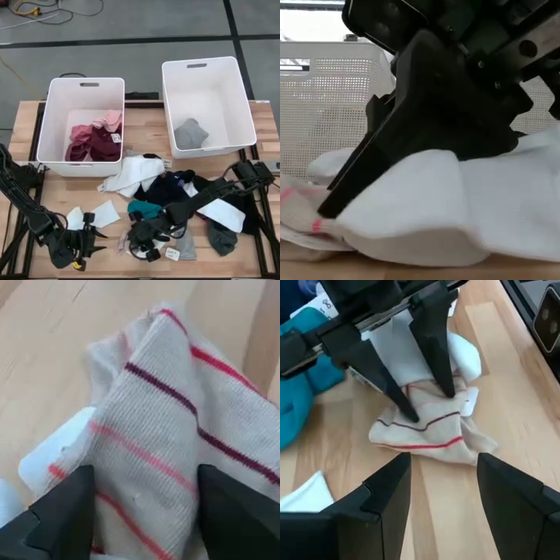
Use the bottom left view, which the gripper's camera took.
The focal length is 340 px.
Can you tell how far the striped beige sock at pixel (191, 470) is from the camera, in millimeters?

101

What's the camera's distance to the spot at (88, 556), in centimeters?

9.5

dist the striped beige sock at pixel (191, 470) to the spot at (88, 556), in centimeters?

3.9

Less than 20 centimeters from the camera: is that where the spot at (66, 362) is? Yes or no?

yes

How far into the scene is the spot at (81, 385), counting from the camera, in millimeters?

133

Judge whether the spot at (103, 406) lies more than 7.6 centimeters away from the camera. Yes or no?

yes

